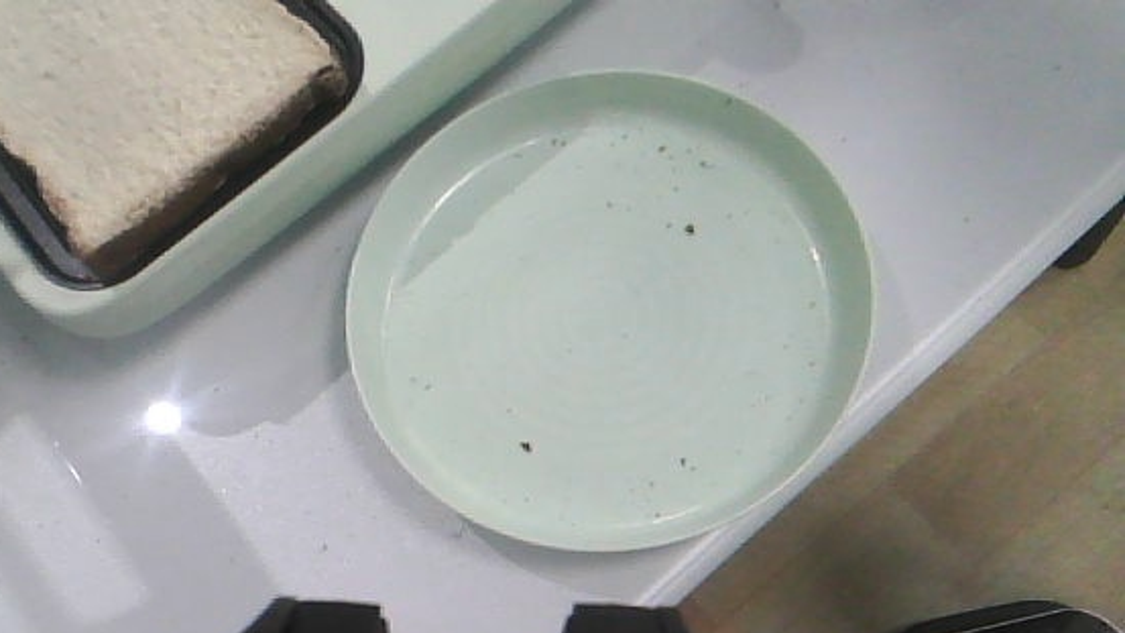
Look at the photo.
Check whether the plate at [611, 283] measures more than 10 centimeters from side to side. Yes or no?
Yes
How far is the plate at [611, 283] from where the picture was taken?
Roughly 0.375 meters.
